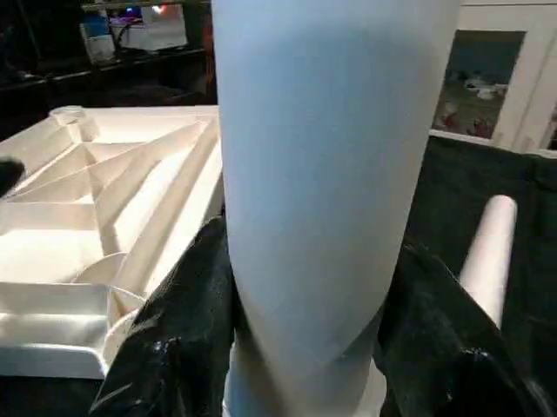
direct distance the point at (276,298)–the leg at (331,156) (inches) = 1
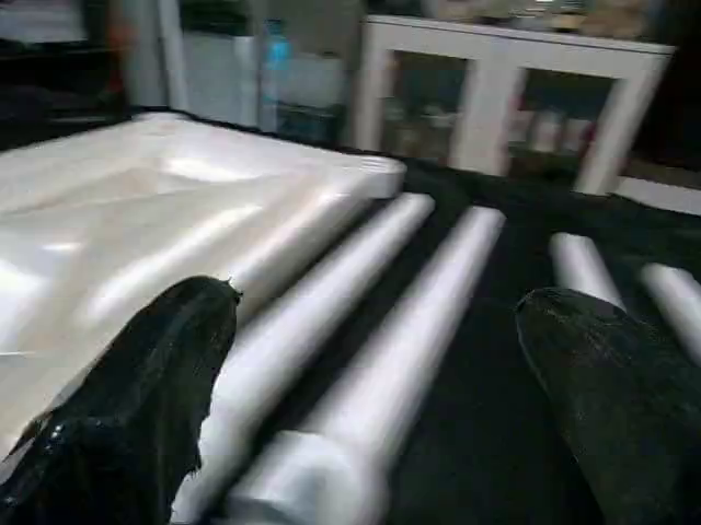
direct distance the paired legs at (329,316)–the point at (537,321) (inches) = 9
